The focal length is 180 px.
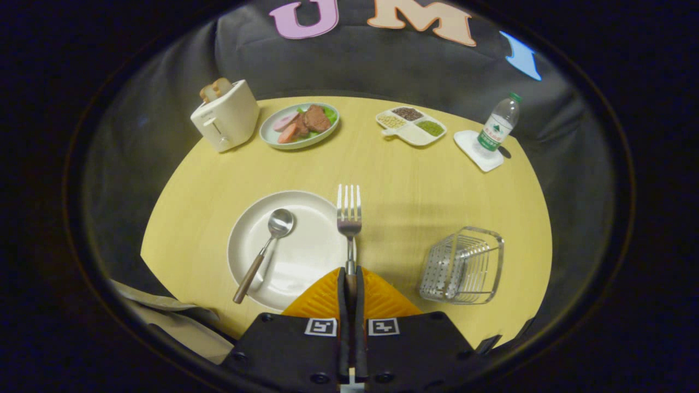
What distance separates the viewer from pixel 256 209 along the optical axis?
10.97 inches

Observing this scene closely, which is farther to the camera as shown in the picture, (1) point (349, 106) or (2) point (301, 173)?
(1) point (349, 106)

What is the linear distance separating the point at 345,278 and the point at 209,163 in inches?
20.31

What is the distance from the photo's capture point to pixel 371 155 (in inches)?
14.21

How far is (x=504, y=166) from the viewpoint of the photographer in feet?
1.138

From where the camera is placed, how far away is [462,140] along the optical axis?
1.246ft

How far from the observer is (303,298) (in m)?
0.092

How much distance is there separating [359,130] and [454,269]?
398mm

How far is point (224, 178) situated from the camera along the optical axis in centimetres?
34.9

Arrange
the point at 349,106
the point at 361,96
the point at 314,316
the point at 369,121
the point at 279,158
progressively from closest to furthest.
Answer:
the point at 314,316
the point at 279,158
the point at 369,121
the point at 349,106
the point at 361,96

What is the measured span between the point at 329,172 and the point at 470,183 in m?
0.298

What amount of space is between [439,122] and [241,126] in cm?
53.2

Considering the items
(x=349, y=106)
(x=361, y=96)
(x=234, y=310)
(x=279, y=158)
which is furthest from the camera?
(x=361, y=96)

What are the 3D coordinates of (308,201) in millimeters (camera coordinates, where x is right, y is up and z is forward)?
(-76, 4, 295)

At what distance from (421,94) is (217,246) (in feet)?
2.548

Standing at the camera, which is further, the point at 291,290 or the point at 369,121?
the point at 369,121

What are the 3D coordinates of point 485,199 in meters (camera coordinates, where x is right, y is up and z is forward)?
(0.281, 0.010, 0.304)

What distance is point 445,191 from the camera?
315 millimetres

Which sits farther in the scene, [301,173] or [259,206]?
[301,173]

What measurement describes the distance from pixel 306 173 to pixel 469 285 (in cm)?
38.4

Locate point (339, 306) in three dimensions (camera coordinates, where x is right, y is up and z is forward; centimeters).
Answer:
(-0.8, -6.6, 8.5)

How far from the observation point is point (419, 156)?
35.9 centimetres

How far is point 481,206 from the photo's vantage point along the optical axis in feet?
0.974
